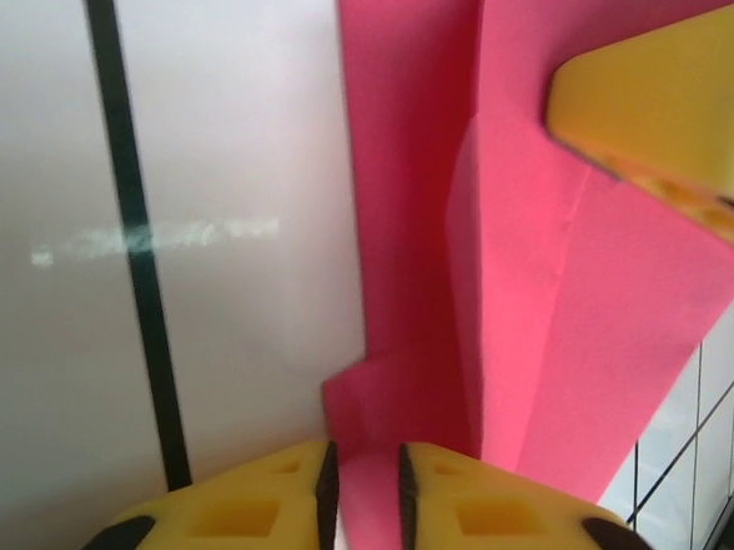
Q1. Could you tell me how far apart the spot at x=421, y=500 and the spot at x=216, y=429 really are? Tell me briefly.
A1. Roughly 36mm.

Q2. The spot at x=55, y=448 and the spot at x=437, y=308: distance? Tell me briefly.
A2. It's about 79mm.

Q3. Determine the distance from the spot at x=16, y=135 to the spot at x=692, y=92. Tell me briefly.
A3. I get 106mm.

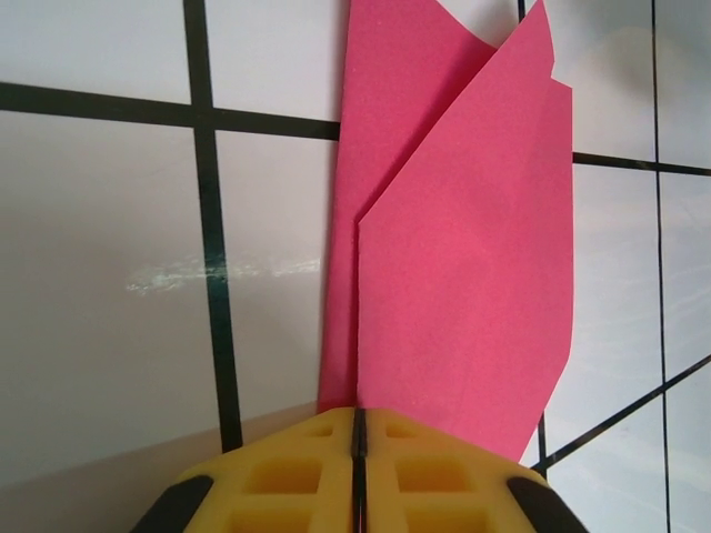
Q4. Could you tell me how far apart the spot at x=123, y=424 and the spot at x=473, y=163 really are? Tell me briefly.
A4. Roughly 97mm.

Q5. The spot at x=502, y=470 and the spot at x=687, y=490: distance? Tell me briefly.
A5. It's about 224mm.

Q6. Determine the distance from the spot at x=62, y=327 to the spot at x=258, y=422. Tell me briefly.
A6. I get 38mm.

